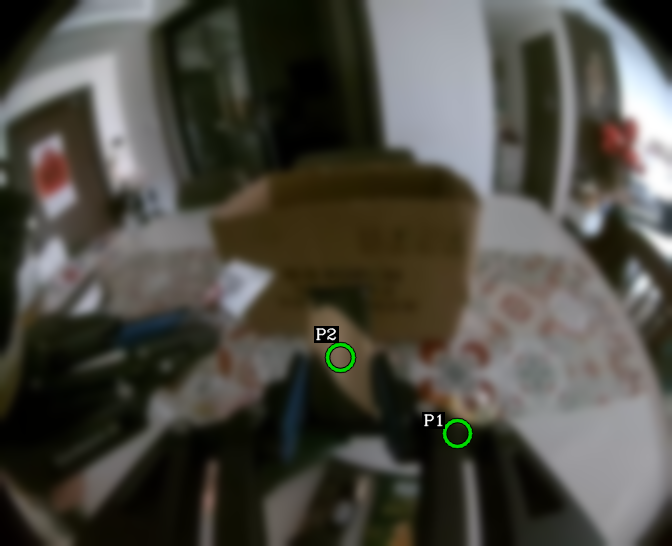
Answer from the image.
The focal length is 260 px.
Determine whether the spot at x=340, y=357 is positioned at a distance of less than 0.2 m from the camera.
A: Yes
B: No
A: Yes
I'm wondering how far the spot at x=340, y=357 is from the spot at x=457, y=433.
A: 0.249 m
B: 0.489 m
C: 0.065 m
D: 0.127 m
C: 0.065 m
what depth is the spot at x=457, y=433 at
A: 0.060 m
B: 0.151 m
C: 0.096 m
A: 0.060 m
